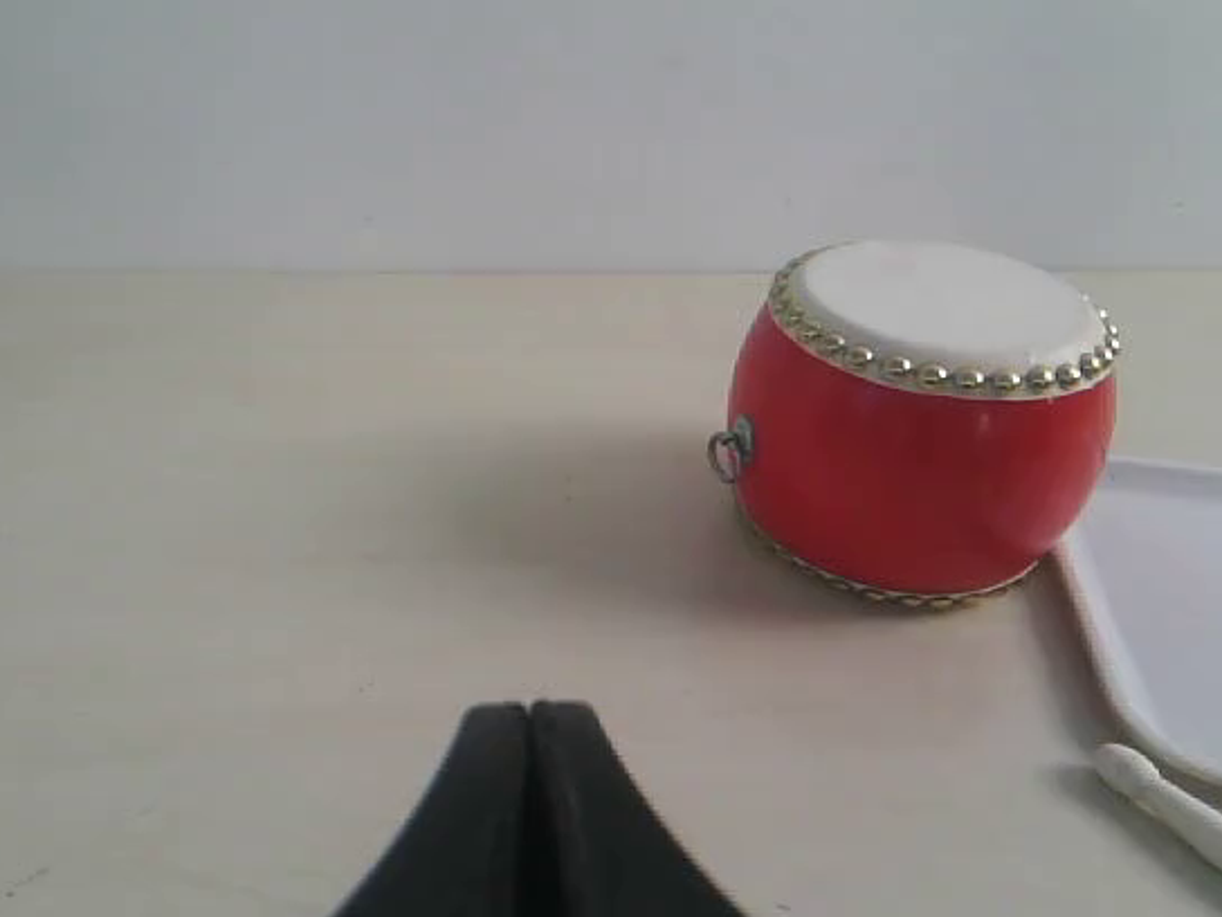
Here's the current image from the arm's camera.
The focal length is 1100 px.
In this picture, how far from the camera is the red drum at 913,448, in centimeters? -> 37.6 cm
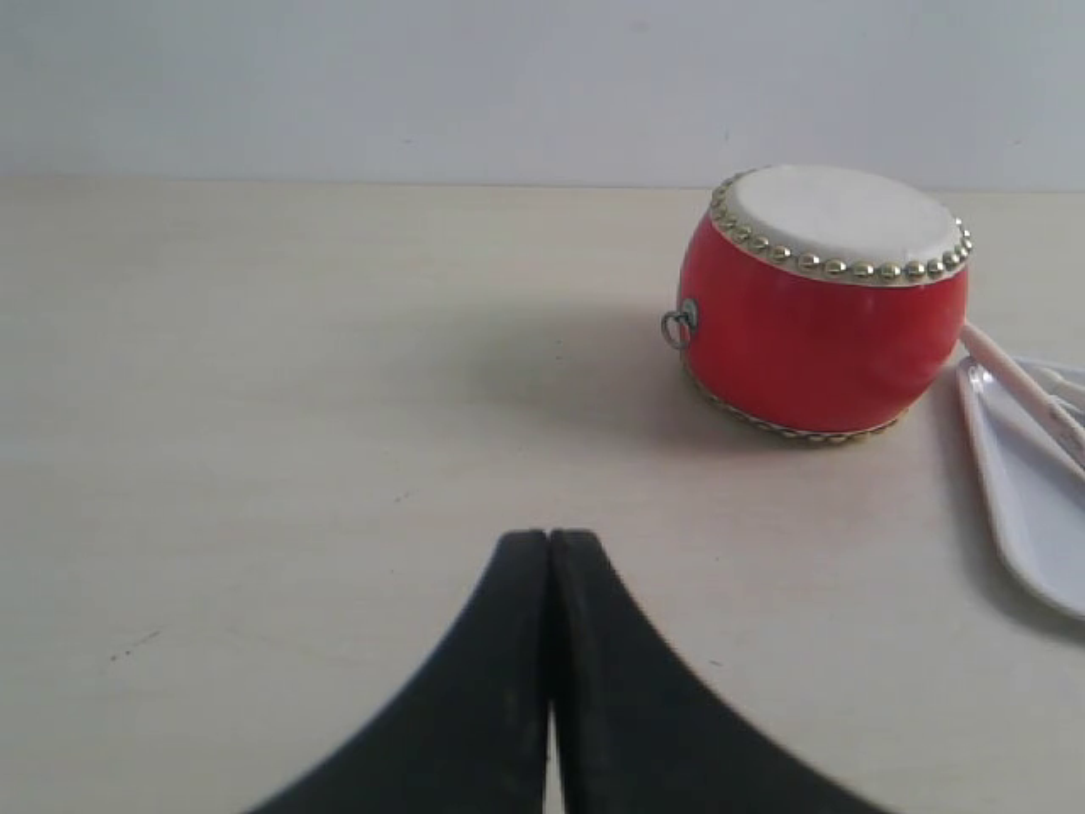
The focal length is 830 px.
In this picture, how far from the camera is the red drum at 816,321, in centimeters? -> 37.7 cm
